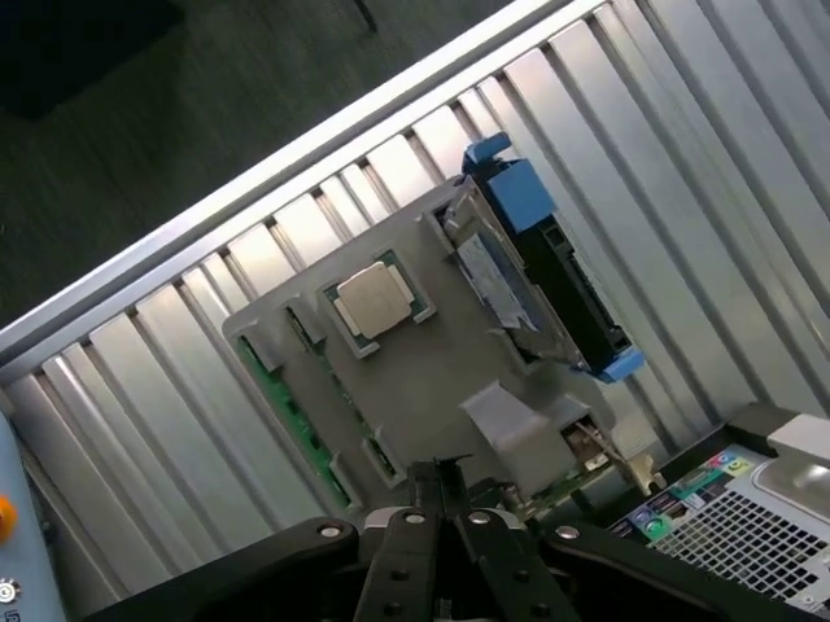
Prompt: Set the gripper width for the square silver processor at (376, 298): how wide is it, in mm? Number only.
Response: 48

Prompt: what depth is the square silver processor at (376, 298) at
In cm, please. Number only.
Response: 35.1

